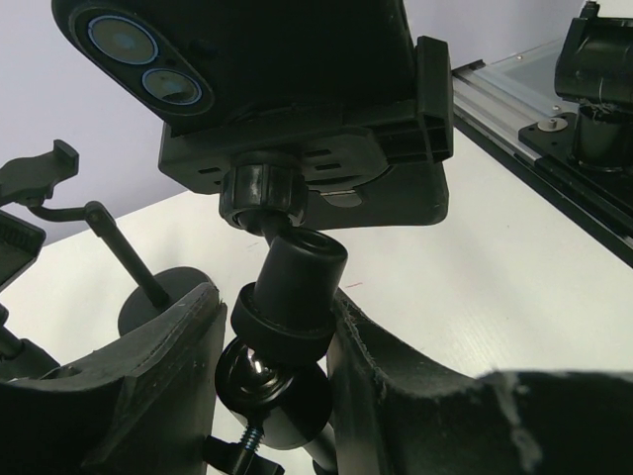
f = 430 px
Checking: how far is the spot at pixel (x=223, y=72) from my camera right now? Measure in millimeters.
Looks like 107 millimeters.
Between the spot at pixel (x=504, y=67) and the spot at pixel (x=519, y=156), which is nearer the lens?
The spot at pixel (x=519, y=156) is in front.
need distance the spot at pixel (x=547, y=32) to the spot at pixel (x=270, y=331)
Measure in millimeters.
Just about 778 millimeters.
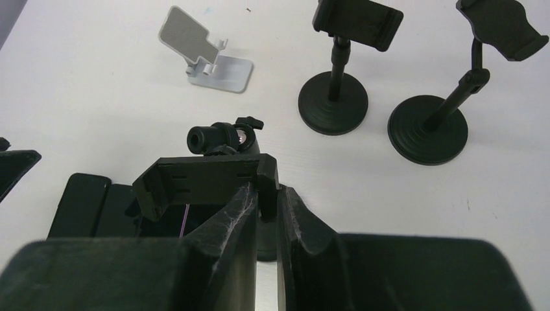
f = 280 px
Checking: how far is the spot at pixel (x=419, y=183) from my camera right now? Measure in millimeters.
Looks like 407 millimeters.
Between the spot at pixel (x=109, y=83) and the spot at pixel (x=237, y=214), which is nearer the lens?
The spot at pixel (x=237, y=214) is in front.
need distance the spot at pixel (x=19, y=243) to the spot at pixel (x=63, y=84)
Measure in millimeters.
Just about 299 millimeters.
